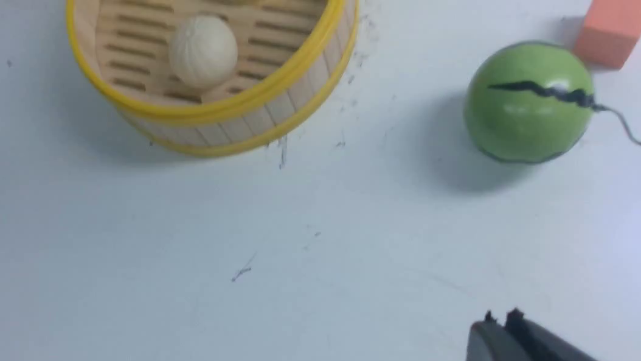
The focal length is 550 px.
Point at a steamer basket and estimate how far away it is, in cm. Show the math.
Location: (295, 34)
Endpoints: (89, 78), (339, 78)
Size in the image = 339 - 89 = 250 px
Real size: about 18.6 cm
Distance = focal length * real size / size in the image = 550 * 18.6 / 250 = 40.9 cm
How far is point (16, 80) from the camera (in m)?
0.51
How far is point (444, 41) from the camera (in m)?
0.42
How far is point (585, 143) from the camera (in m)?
0.38
